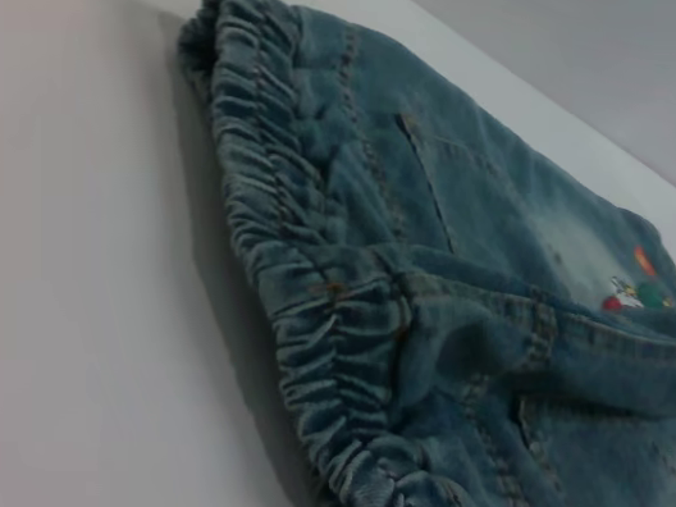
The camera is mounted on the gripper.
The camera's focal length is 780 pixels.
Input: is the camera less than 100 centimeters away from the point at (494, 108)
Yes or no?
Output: yes
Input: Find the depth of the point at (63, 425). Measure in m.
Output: 0.192
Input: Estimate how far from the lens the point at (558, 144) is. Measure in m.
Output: 0.636
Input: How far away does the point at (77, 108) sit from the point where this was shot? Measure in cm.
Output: 25.2
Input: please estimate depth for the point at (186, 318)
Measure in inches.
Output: 9.4
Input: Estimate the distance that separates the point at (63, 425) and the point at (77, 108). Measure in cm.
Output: 10.9
